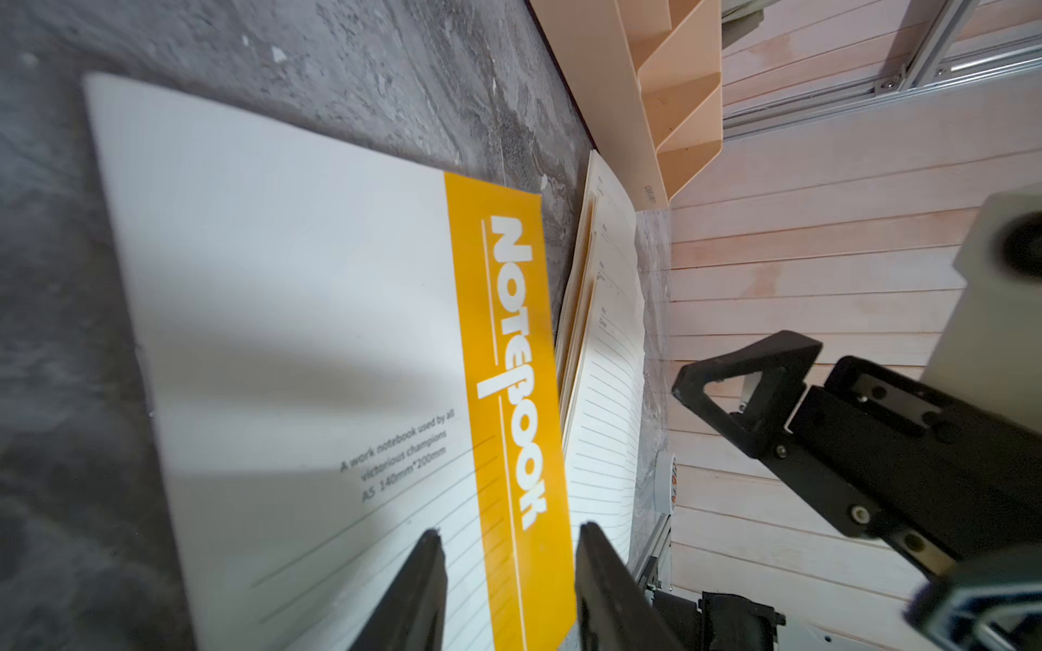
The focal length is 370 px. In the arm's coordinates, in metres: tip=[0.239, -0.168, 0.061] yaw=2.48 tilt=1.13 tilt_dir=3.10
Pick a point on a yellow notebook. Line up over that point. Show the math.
Yellow notebook: at (338, 299)
Where the gripper would land: (387, 505)
Gap right in the picture: about -0.021 m
Gap up in the picture: about 0.060 m
Picture right, in the arm's axes = (cos(yaw), sin(yaw)) = (cos(2.48), sin(2.48)) = (-0.789, 0.614)
Picture up, in the arm's axes = (-sin(yaw), cos(yaw)) = (-0.614, -0.789)
Move = gap right * picture right + gap up * picture up = -0.021 * (-0.789, 0.614) + 0.060 * (-0.614, -0.789) = (-0.020, -0.060) m
Goal = tip + move = (0.239, -0.168) + (-0.020, -0.060) = (0.219, -0.228) m
Distance to move = sqrt((-0.020)^2 + (-0.060)^2) = 0.063 m
Lined up before moving (within 0.02 m)? 0.063 >= 0.02, so no
